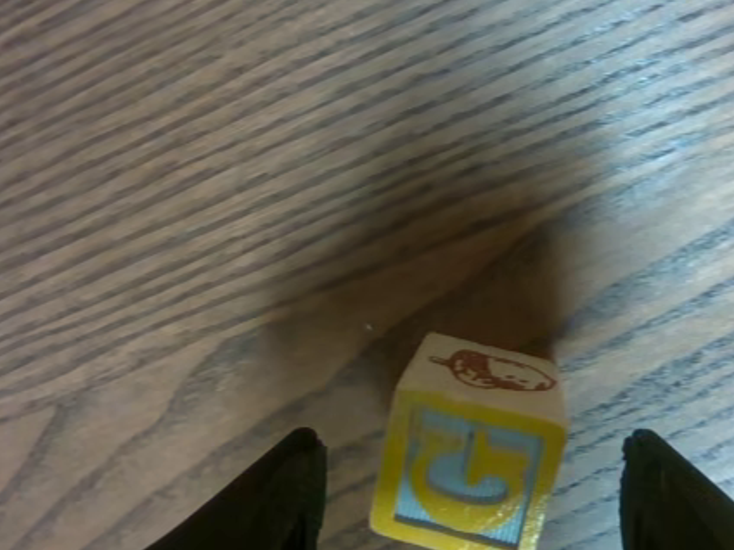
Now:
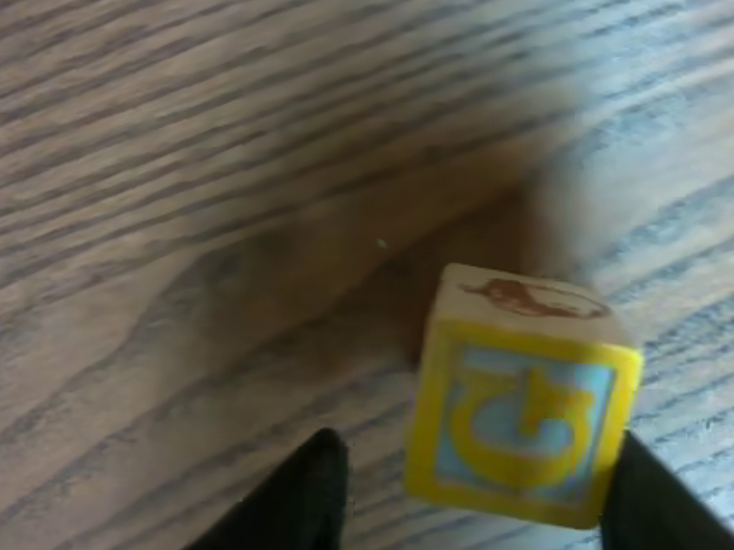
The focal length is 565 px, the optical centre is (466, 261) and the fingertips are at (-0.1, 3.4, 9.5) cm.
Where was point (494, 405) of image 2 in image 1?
[444, 462]
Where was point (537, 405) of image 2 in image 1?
[480, 463]
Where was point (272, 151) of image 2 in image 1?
[276, 255]
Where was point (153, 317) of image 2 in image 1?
[186, 392]
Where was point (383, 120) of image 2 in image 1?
[363, 226]
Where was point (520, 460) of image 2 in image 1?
[466, 508]
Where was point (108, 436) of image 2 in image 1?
[153, 493]
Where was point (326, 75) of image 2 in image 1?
[315, 193]
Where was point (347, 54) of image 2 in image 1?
[331, 176]
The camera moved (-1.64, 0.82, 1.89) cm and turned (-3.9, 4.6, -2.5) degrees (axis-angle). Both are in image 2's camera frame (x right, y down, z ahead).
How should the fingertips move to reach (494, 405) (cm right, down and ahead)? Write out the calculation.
Same point in image 1: (444, 462)
Lens distortion: small
With the camera's turn undone = (444, 462) rotated by (3.9, -4.6, 2.5) degrees = (391, 419)
Disparity in x = 391 − 494 = -103 px
Pixels from centre = 391 − 466 = -75 px
Depth = (focal length × move right − pixels from centre × move ahead) ÷ disparity = (565 × (-1.64) − (-75) × 1.89) ÷ (-103) = (-926.6 − (-141.75)) ÷ (-103) = -784.85 ÷ (-103) = 7.6 cm
Right of the camera = (x − centre x) × depth ÷ focal length = (494 − 466) × 7.6 ÷ 565 = 0.4 cm
Down from the camera = (y − centre y) × depth ÷ focal length = (405 − 261) × 7.6 ÷ 565 = 1.9 cm
Offset = (right, down, depth) − fingertips = (0.4, 1.9, 7.6) − (-0.1, 3.4, 9.5) = (0.5, -1.5, -1.9) cm
Would closing now pinch that exact spot? no
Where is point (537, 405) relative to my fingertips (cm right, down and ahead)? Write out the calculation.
Same point in image 1: (480, 463)
Lens distortion: small
With the camera's turn undone = (480, 463) rotated by (3.9, -4.6, 2.5) degrees = (427, 420)
Disparity in x = 427 − 537 = -110 px
Pixels from centre = 427 − 466 = -39 px
Depth = (focal length × move right − pixels from centre × move ahead) ÷ disparity = (565 × (-1.64) − (-39) × 1.89) ÷ (-110) = (-926.6 − (-73.71)) ÷ (-110) = -852.89 ÷ (-110) = 7.8 cm
Right of the camera = (x − centre x) × depth ÷ focal length = (537 − 466) × 7.8 ÷ 565 = 1.0 cm
Down from the camera = (y − centre y) × depth ÷ focal length = (405 − 261) × 7.8 ÷ 565 = 2.0 cm
Offset = (right, down, depth) − fingertips = (1.0, 2.0, 7.8) − (-0.1, 3.4, 9.5) = (1.1, -1.4, -1.7) cm
Would closing now pinch that exact spot? no
